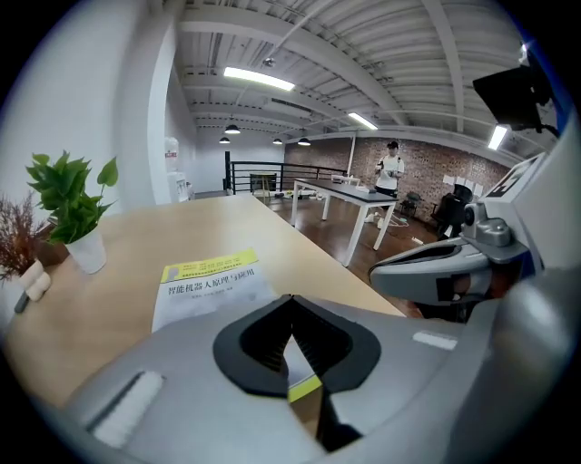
Point (372, 124) has a depth from the camera of 287 centimetres.
As the crow flies, point (351, 221) to point (182, 275) is 289 centimetres.
Weighing point (351, 221) against point (276, 204) for camera distance, the nearer is point (351, 221).
Between point (341, 243) and point (182, 275), the lens is nearest to point (182, 275).
